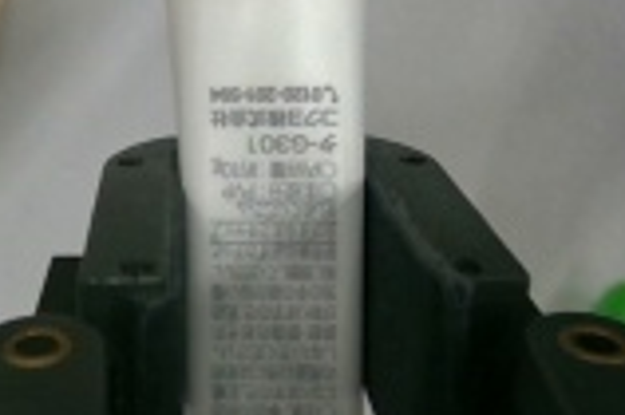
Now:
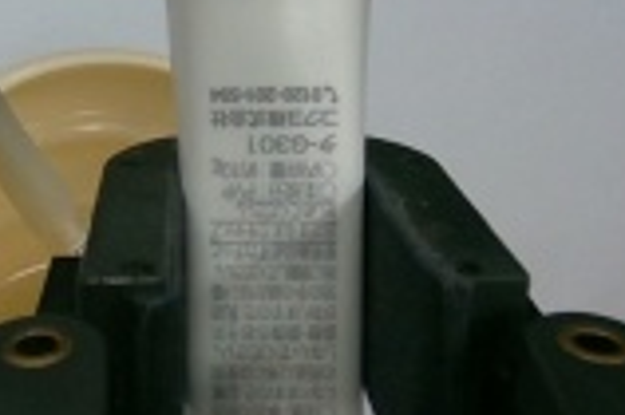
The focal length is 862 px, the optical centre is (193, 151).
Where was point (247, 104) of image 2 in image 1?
moved
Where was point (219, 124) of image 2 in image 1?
moved
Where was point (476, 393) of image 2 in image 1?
on the gripper
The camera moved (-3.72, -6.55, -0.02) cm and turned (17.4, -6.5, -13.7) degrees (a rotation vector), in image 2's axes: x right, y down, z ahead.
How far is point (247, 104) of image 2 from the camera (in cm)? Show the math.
In image 1: it moved, so can't triangulate
Depth by eye ≈ 8.9 cm
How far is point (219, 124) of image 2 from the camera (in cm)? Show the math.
In image 1: it moved, so can't triangulate
Depth by eye ≈ 9.0 cm
